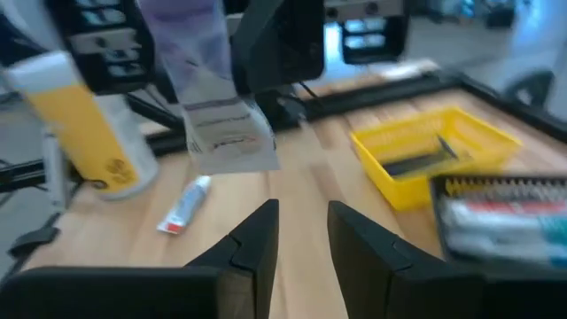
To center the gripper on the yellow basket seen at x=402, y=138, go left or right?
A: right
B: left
A
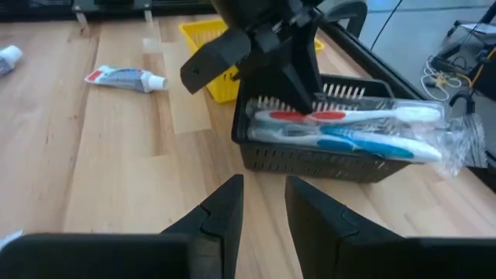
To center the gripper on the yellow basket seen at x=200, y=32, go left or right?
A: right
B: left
B
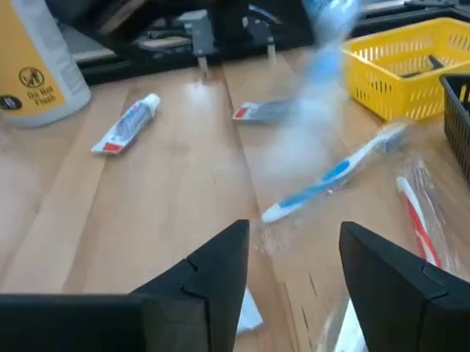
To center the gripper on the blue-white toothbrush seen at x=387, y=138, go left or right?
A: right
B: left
A
